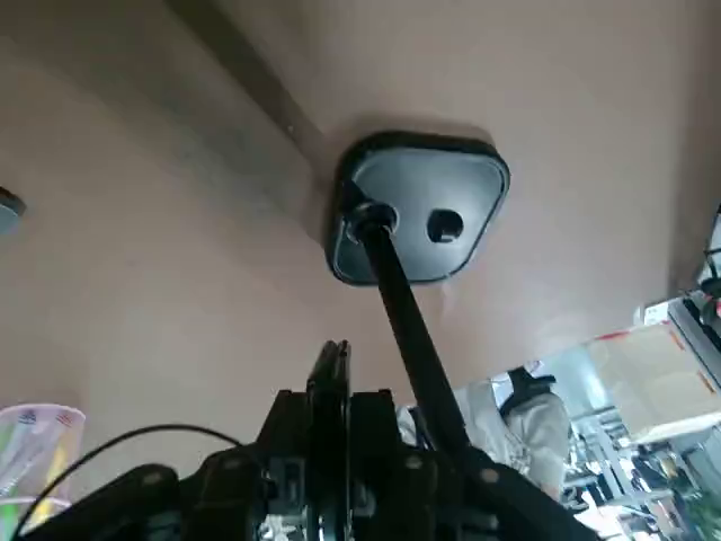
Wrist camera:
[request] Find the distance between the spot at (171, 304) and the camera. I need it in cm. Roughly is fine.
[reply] 36 cm
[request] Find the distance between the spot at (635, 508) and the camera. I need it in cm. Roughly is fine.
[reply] 433 cm
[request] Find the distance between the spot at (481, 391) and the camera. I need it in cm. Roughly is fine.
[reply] 107 cm
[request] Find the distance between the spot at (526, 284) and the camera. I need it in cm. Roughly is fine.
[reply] 45 cm
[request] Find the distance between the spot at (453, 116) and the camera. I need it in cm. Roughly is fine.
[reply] 27 cm
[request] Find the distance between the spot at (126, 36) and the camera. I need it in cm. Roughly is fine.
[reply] 20 cm
